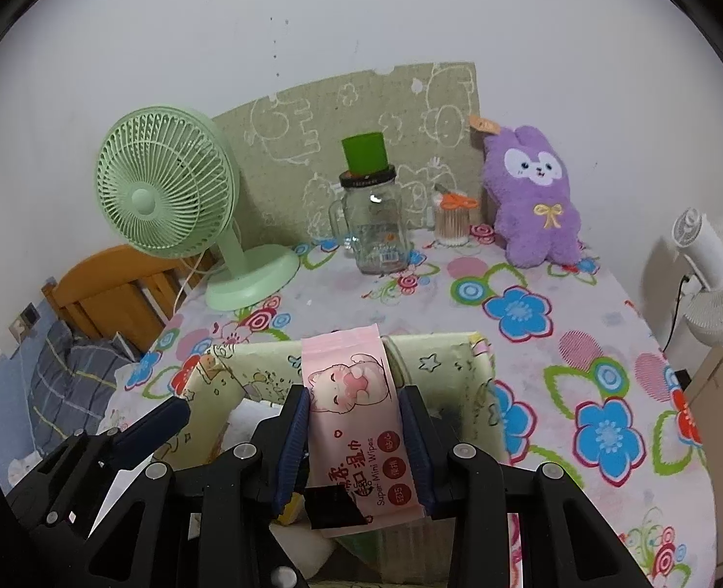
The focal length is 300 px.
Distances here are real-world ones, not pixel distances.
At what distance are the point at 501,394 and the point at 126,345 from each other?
102.5cm

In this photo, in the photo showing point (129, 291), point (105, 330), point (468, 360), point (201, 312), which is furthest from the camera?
point (105, 330)

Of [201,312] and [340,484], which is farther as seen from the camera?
[201,312]

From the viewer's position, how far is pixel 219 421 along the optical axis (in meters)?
0.19

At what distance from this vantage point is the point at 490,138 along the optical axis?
0.38m

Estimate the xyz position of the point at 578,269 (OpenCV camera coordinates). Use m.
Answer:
(0.305, -0.041, 0.341)

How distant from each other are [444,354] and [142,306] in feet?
2.75

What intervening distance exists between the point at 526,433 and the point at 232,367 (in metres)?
0.24

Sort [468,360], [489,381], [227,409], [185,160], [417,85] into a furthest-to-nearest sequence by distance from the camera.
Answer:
[417,85], [185,160], [227,409], [468,360], [489,381]

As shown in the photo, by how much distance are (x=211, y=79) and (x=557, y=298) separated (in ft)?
2.04

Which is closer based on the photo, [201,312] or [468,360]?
[468,360]

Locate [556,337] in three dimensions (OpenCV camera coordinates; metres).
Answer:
(0.204, 0.041, 0.263)

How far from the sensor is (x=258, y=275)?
44.9 centimetres

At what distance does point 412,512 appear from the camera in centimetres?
9.2

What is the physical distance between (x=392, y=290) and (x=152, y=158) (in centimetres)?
33.6

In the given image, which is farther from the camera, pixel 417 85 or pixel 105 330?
pixel 105 330

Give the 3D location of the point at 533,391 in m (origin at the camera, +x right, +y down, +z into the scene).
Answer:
(0.153, 0.082, 0.223)

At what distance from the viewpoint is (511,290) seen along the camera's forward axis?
0.34m

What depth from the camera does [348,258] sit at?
1.562 feet

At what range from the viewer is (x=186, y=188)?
0.28 m

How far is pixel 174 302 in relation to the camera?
64.6cm

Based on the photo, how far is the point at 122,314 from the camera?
0.70m

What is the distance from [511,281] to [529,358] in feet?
0.42
